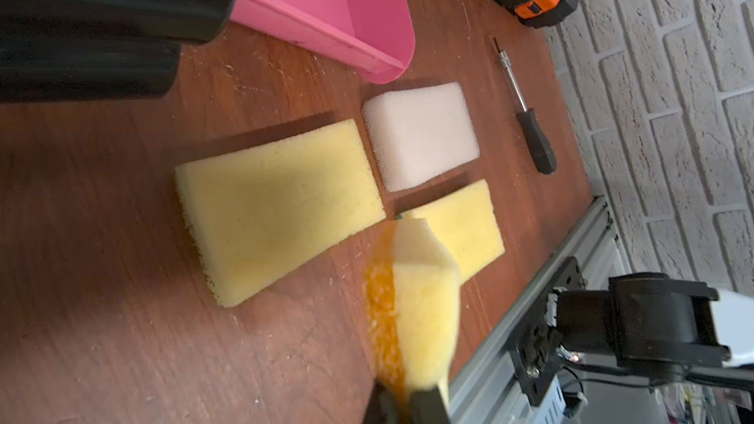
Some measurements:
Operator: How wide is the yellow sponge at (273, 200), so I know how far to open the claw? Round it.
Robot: 7 cm.
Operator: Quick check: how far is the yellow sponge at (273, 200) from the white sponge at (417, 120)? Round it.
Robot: 14 cm.
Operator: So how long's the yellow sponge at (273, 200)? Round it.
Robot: 11 cm.
